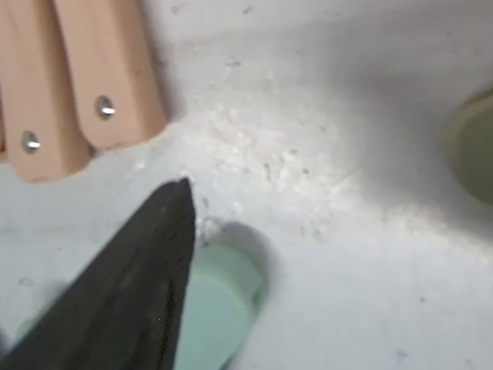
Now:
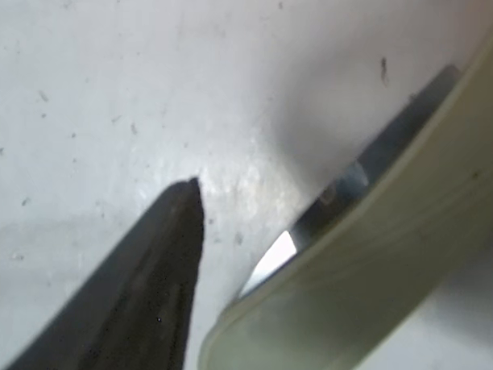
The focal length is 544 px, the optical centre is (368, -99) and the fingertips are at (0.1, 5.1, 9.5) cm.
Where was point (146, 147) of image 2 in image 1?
out of view
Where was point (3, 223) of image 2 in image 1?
[221, 30]
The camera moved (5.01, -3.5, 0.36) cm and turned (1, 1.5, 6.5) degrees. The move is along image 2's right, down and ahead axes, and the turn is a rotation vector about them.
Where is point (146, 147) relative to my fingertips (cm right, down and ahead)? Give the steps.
Same point in image 1: out of view, so can't triangulate
Estimated depth ≈ 11.7 cm
Right of the camera ≈ -4.8 cm
Down from the camera ≈ 5.0 cm
From the fingertips = (right, down, depth) - fingertips = (-4.8, 5.0, 11.7) - (0.1, 5.1, 9.5) = (-4.9, -0.1, 2.2) cm
Would the fingertips close on that exact spot? no
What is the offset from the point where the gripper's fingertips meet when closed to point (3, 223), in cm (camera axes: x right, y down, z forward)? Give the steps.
Same point in image 1: (221, 30)
Lens distortion: small
With the camera's turn undone = (221, 30) rotated by (-1, -1.5, -6.5) degrees = (221, 58)
Disparity in x = 221 - 3 = 218 px
Pixels from centre = 221 - 368 = -147 px
Depth = (focal length × move right - pixels from centre × move ahead) / disparity = (544 × 5.01 - (-147) × 0.36) / 218 = (2725.44 - (-52.92)) / 218 = 2778.36 / 218 = 12.7 cm
Right of the camera ≈ -8.5 cm
Down from the camera ≈ 7.0 cm
From the fingertips = (right, down, depth) - fingertips = (-8.5, 7.0, 12.7) - (0.1, 5.1, 9.5) = (-8.6, 1.9, 3.2) cm
Would the fingertips close on that exact spot? no
